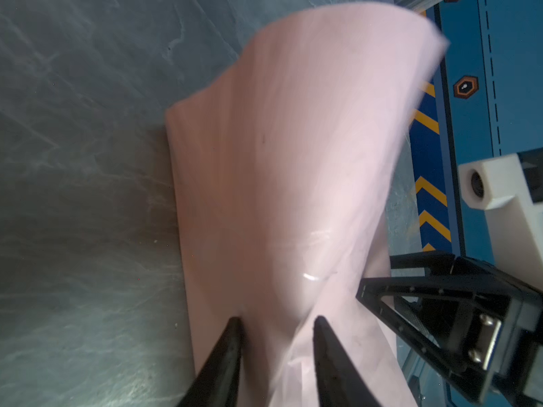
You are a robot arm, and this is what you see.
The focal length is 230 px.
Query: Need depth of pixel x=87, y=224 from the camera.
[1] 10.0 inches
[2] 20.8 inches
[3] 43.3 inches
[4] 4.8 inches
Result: 4
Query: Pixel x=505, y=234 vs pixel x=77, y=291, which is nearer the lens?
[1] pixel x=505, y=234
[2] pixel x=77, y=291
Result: 2
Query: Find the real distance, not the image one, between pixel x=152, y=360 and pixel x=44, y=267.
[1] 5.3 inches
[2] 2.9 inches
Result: 2
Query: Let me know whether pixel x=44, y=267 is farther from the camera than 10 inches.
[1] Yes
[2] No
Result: 2
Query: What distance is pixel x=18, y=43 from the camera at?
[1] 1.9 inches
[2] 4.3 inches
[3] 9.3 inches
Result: 2
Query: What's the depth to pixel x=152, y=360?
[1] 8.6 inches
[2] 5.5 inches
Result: 2
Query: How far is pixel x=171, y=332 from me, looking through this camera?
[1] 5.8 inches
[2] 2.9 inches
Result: 1
